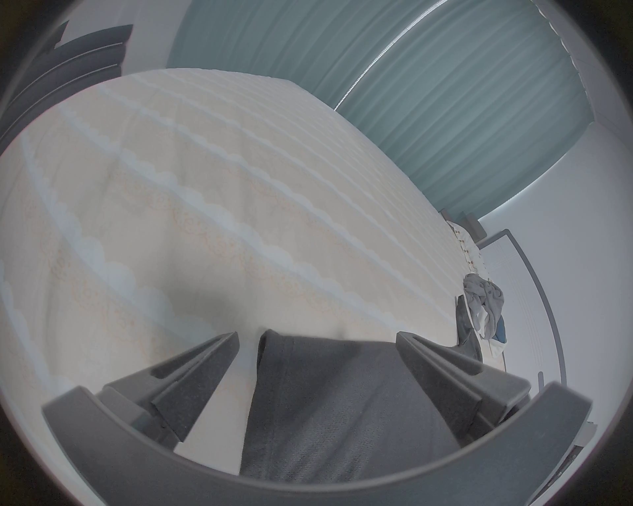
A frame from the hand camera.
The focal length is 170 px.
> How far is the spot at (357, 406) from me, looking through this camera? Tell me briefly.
Estimated at 4.0 inches.
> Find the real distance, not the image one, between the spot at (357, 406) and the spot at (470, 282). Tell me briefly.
Roughly 27.7 inches in a straight line.
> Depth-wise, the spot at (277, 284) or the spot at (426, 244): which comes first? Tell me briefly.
That's the spot at (277, 284).
